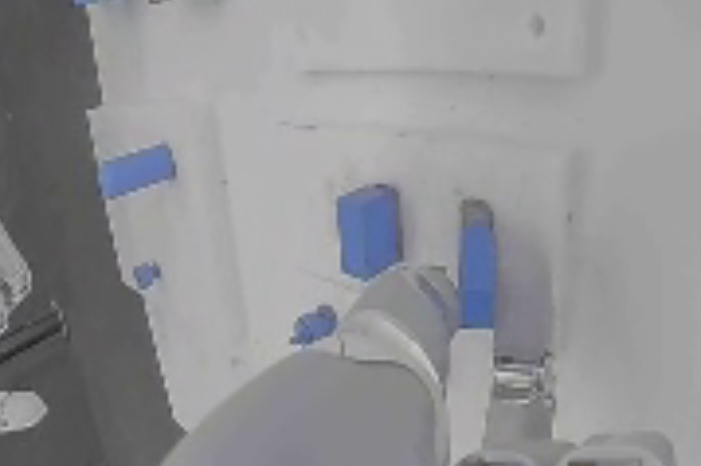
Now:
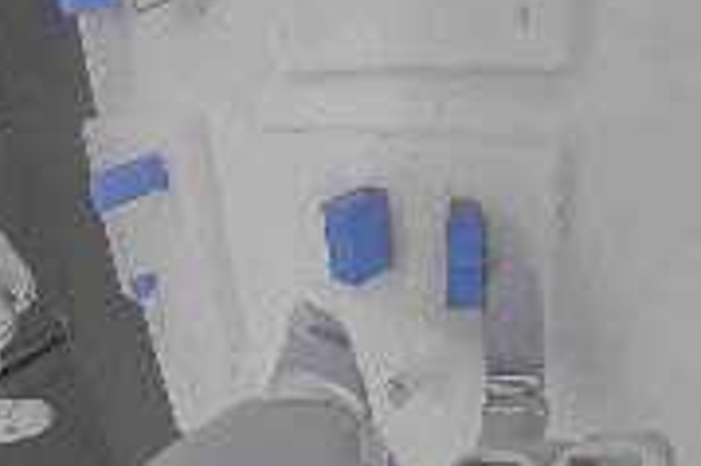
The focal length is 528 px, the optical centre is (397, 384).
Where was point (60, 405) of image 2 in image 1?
[54, 397]
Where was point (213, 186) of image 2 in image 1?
[222, 178]
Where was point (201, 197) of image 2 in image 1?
[209, 189]
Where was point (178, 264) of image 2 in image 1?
[182, 255]
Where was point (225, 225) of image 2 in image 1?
[232, 217]
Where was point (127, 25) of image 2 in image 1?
[138, 15]
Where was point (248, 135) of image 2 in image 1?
[260, 129]
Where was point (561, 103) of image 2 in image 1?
[572, 109]
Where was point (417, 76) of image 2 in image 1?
[431, 77]
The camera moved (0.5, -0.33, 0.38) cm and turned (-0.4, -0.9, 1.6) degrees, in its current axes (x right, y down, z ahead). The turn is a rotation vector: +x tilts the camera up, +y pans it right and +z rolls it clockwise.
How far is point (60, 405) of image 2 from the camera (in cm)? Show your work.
In image 1: (54, 397)
Lens distortion: too large to triangulate
Estimated depth ≈ 104.3 cm
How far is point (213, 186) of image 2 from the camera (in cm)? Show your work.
In image 1: (222, 178)
Lens distortion: too large to triangulate
Estimated depth ≈ 24.3 cm
